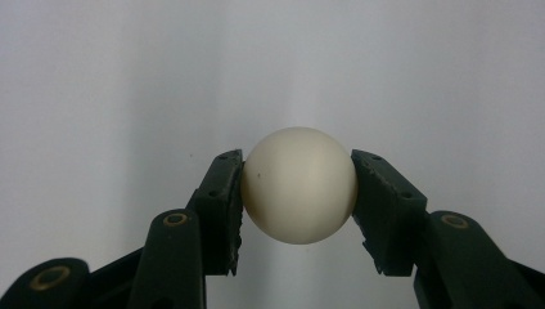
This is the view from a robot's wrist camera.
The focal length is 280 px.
line length the surface at [233, 101] to the surface at [99, 243]	0.146 m
the surface at [127, 62] camera depth	0.208 m
the surface at [321, 276] ↔ the surface at [464, 49] distance	0.182 m
the surface at [464, 49] camera range	0.187 m
measured depth of the surface at [454, 126]	0.186 m
